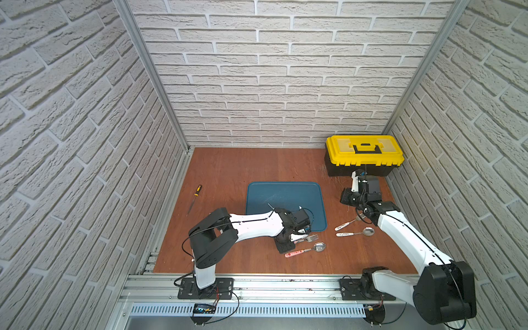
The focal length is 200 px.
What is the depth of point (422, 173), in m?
0.89
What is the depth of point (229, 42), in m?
0.81
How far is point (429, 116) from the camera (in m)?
0.85
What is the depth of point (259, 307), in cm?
72.2
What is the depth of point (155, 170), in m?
0.95
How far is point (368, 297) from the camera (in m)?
0.72
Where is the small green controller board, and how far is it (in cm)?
(197, 308), 73.7 cm
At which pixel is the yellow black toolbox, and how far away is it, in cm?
(344, 155), 97.2 cm
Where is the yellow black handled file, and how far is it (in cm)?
(198, 189), 103.1 cm
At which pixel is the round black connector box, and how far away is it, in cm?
(377, 312), 72.2 cm
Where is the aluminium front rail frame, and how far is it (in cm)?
(258, 302), 73.4 cm
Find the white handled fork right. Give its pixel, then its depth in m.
(337, 228), 0.902 m
